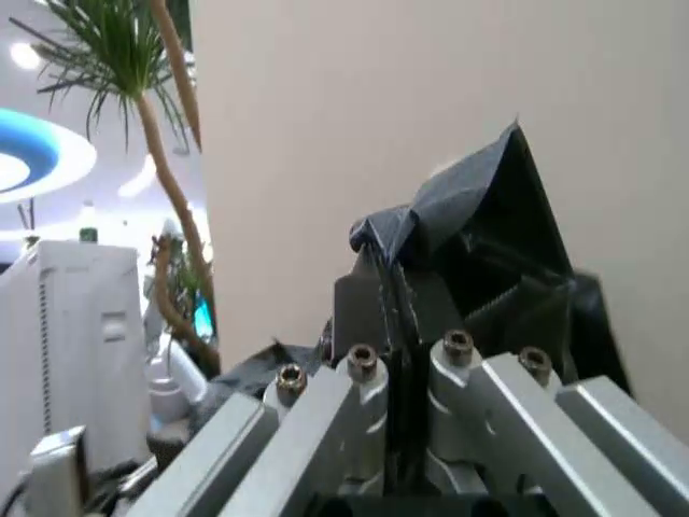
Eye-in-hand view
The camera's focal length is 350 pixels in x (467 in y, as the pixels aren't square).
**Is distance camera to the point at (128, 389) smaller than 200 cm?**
yes

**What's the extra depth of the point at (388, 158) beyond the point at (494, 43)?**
The point at (388, 158) sits 8.9 cm further back.

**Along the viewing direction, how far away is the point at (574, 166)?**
Estimated at 43.9 cm.

